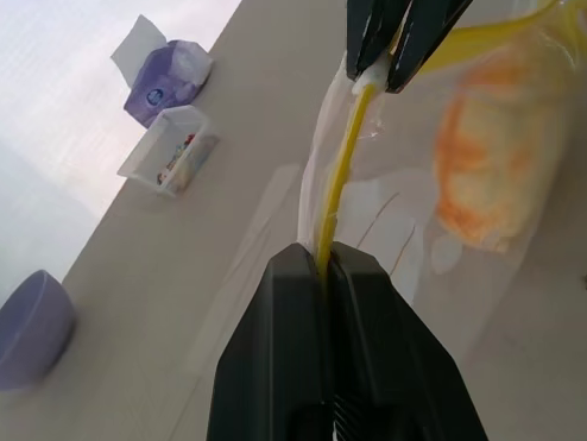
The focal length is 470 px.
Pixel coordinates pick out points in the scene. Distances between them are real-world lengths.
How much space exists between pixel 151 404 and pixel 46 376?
209mm

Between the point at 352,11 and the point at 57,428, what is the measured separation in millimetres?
414

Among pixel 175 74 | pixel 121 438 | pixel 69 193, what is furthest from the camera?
pixel 69 193

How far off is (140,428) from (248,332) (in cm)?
28.0

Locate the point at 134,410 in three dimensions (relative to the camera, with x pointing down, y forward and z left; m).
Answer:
(0.133, 0.320, 0.111)

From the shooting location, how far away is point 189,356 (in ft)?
1.033

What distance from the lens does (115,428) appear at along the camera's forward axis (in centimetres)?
32.2

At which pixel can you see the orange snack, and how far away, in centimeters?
(491, 164), 18.7 centimeters

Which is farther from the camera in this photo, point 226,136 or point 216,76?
point 216,76

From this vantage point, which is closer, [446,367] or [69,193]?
[446,367]

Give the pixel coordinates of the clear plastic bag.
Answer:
[390,219]

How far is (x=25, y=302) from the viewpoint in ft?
1.656

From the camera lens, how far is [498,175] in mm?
189

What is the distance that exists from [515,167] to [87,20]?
0.820m

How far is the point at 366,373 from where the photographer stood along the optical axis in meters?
0.062

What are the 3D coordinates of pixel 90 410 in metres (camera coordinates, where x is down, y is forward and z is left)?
(0.150, 0.358, 0.159)

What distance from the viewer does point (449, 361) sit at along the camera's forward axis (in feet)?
0.221

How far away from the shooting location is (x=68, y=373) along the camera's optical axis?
0.424m

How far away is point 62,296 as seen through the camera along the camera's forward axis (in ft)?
1.566
